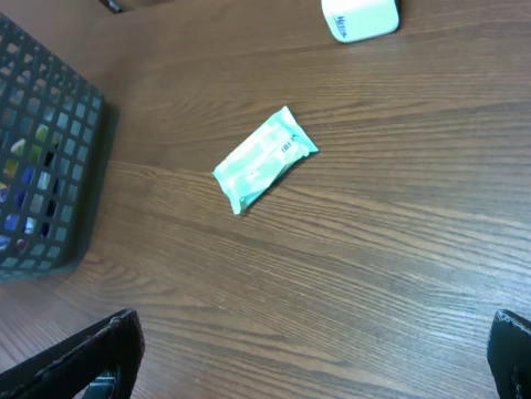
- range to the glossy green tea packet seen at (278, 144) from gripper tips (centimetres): 36.9
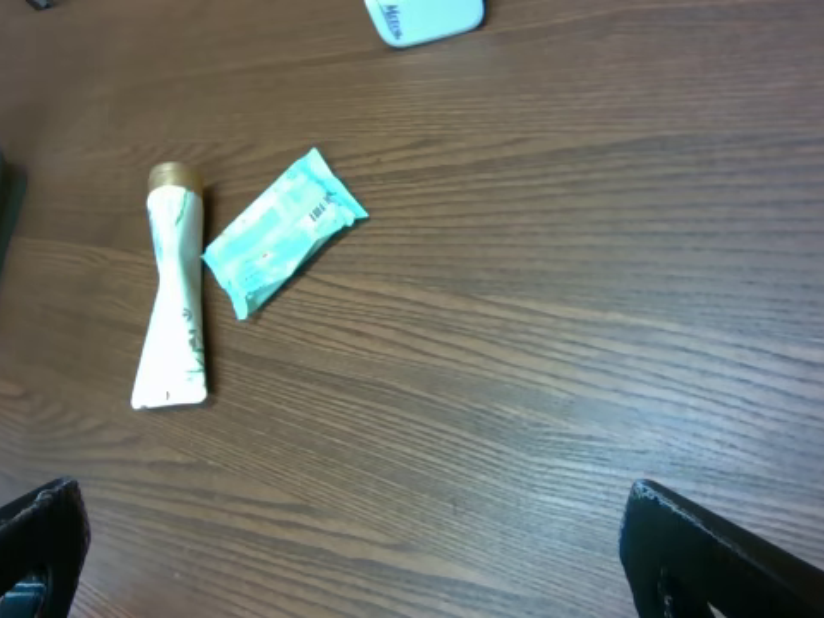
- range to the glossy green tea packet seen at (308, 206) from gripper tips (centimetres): 36.3
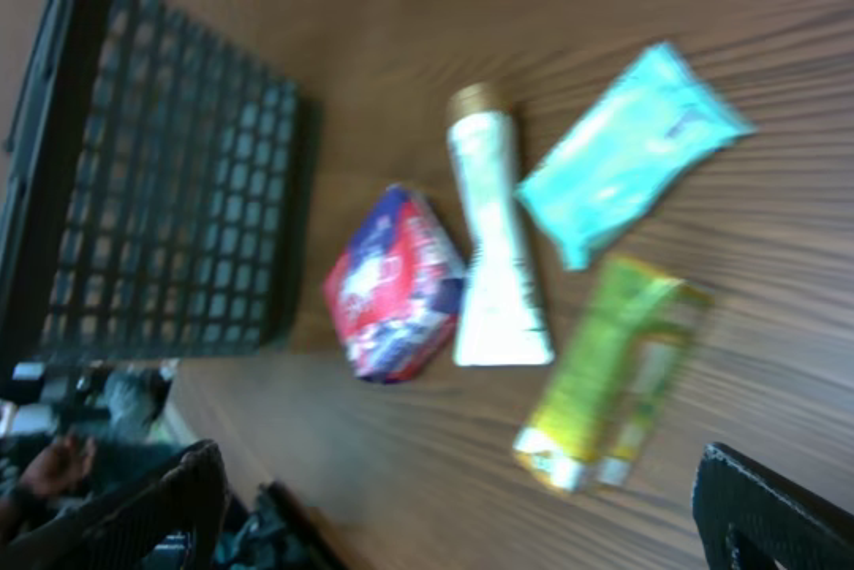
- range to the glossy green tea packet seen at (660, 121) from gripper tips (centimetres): 28.3
